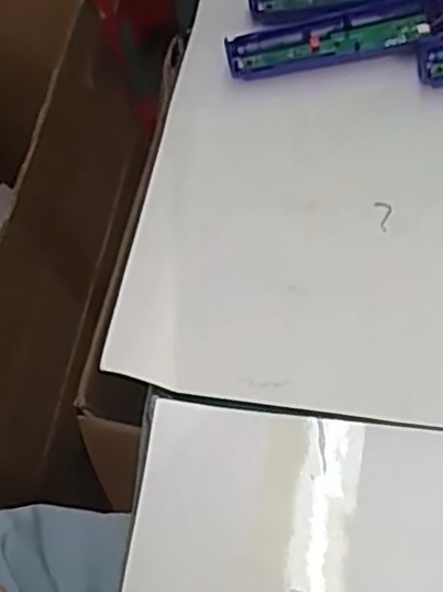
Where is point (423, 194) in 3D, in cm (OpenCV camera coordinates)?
(13.4, -6.6, 48.3)

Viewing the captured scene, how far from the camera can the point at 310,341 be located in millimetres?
438

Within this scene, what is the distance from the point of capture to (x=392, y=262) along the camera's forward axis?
46.3 cm

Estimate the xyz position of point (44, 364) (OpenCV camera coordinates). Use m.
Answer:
(-0.202, 0.084, 0.875)

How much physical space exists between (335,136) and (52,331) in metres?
0.485

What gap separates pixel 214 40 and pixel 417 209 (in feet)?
0.634

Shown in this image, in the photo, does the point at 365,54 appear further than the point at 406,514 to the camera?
Yes

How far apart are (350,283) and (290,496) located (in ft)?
0.455

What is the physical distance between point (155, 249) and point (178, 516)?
0.548 ft

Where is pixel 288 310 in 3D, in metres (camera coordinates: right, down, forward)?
(0.042, 0.010, 0.450)

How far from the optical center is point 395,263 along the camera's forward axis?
46.3 centimetres

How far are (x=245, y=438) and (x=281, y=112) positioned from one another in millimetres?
232

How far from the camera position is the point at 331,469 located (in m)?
0.409

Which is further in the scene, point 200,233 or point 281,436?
point 200,233

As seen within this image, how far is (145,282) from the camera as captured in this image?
459mm

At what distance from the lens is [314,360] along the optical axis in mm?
432

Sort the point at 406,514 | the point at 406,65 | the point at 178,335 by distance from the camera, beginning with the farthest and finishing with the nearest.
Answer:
1. the point at 406,65
2. the point at 178,335
3. the point at 406,514

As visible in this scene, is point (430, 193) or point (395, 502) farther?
point (430, 193)

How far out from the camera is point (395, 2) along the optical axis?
55.3 centimetres

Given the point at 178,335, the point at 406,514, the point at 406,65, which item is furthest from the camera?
the point at 406,65

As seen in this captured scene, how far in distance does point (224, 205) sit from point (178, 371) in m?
0.119

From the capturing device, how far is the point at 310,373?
0.428 m

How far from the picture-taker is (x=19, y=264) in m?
0.836
